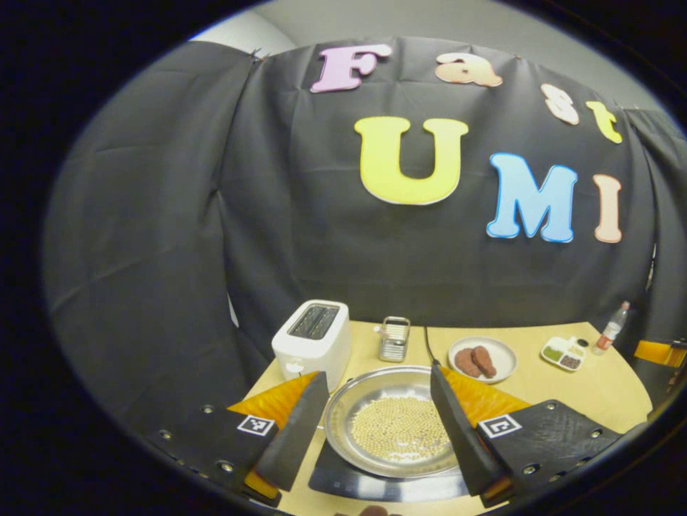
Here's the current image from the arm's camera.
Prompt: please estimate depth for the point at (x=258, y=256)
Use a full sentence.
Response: The point at (x=258, y=256) has a depth from the camera of 814 millimetres.

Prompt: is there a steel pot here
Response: yes

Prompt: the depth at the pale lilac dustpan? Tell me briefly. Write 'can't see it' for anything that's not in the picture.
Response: can't see it

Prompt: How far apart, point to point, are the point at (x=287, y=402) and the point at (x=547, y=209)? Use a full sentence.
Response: The segment joining the point at (x=287, y=402) and the point at (x=547, y=209) has a length of 874 millimetres.

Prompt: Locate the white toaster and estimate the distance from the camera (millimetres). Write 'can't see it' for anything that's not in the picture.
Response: (x=310, y=340), 477 millimetres

